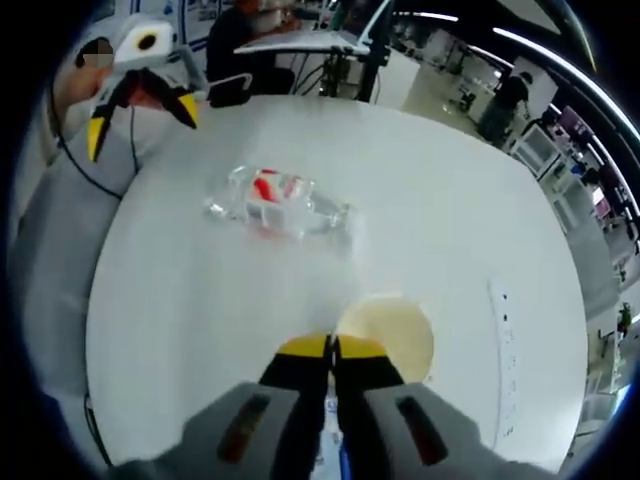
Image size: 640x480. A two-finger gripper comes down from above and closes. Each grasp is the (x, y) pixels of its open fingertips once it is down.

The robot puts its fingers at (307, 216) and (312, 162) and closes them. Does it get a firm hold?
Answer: No

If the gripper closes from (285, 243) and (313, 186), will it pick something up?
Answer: Yes

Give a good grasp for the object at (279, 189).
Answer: [[245, 230], [319, 196]]

